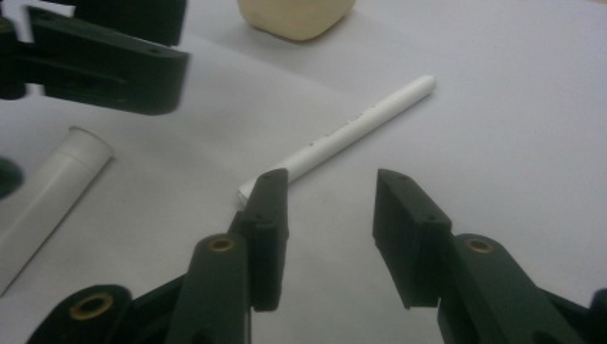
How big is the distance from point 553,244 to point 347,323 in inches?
4.06

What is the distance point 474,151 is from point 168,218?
175 mm

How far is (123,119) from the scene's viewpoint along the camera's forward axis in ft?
0.703

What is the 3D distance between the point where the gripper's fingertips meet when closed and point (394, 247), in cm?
3.3

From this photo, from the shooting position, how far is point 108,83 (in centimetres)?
9.8

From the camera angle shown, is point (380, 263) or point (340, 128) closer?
point (380, 263)

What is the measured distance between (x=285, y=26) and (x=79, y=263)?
20.8cm

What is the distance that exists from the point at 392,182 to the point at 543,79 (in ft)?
0.636

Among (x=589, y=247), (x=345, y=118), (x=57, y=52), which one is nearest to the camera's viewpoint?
(x=57, y=52)

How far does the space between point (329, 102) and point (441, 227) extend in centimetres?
15.2

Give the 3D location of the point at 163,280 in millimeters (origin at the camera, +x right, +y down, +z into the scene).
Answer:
(-65, 50, 145)

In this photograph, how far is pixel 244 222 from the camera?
7.3 cm

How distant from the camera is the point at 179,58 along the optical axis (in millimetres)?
85

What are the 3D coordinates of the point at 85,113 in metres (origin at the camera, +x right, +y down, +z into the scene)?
(-0.155, -0.042, 0.220)

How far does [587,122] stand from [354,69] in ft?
0.484

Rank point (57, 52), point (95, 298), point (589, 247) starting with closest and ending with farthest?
point (95, 298), point (57, 52), point (589, 247)

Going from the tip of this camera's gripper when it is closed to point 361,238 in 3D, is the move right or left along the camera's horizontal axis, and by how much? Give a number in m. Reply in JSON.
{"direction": "right", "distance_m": 0.020}

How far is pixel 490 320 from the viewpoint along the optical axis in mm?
51

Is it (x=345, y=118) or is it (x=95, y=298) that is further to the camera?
(x=345, y=118)

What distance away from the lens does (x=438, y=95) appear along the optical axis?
20.8 cm

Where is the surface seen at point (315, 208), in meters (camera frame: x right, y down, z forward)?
(0.007, 0.018, 0.163)

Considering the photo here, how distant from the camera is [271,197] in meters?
0.084

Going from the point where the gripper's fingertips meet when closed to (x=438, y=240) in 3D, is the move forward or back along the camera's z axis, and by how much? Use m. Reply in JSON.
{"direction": "back", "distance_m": 0.040}

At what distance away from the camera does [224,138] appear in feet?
0.647

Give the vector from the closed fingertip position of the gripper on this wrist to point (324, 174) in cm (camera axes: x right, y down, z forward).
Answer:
(0.3, -0.8, 6.4)

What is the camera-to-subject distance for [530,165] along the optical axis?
17.0cm
